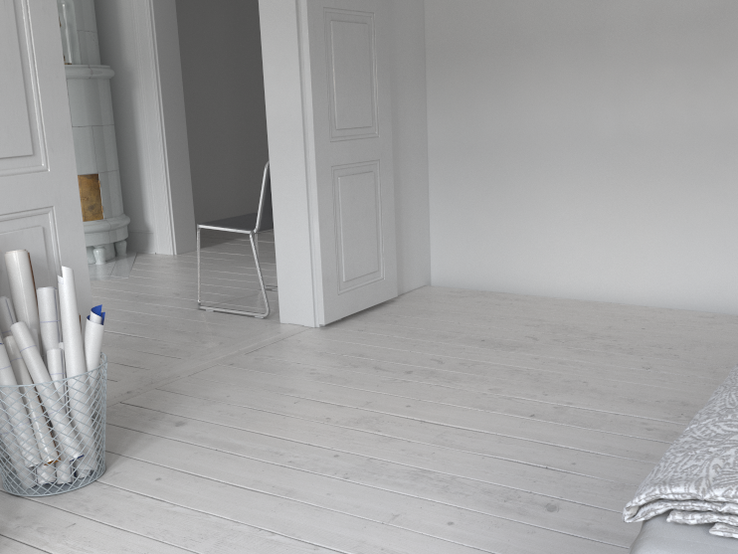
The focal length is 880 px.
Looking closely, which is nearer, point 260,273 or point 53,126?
point 53,126

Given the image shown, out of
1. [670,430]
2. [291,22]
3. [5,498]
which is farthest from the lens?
[291,22]

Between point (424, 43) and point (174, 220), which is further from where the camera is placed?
point (174, 220)

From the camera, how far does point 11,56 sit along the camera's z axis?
109 inches

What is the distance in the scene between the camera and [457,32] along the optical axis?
4836 mm

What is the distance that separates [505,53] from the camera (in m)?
4.70

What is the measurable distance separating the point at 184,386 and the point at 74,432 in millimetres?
902

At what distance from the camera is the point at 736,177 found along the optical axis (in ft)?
13.6

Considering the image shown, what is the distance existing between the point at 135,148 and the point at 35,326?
4.00 meters

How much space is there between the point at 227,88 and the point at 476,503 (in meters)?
6.29

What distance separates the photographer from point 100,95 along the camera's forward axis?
6.14m

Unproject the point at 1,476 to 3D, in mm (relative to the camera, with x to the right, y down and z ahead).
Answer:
(-1081, 590, 2641)

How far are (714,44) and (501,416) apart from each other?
2.24 meters

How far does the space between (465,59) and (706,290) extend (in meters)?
1.78

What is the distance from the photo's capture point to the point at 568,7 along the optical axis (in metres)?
4.47

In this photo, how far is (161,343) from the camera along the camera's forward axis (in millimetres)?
4152

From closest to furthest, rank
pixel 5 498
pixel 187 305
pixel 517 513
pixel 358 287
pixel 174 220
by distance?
pixel 517 513, pixel 5 498, pixel 358 287, pixel 187 305, pixel 174 220

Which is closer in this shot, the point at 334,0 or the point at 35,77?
the point at 35,77

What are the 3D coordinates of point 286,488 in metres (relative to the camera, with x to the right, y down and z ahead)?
(-0.24, 0.61, 2.54)

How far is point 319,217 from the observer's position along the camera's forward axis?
13.7 feet

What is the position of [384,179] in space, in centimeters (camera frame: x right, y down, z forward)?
(8, -51, 460)

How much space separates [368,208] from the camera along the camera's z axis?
4.50 metres

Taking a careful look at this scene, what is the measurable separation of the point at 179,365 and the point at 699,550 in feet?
9.70
